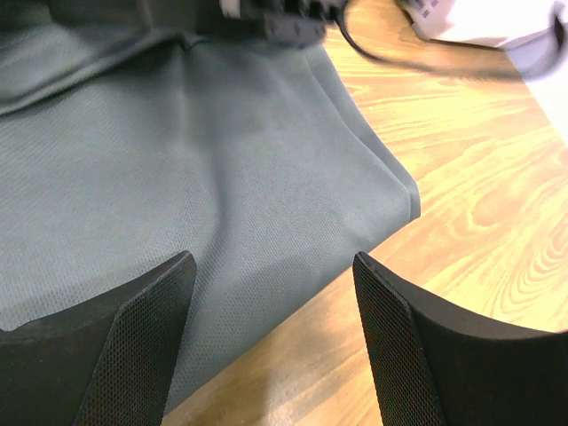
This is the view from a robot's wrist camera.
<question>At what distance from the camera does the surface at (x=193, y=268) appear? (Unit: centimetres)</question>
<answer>14.8</answer>
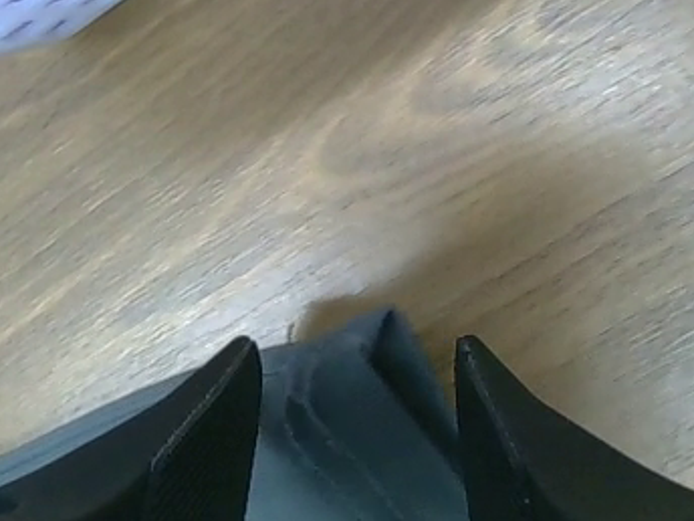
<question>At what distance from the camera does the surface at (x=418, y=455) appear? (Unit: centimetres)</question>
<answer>15.9</answer>
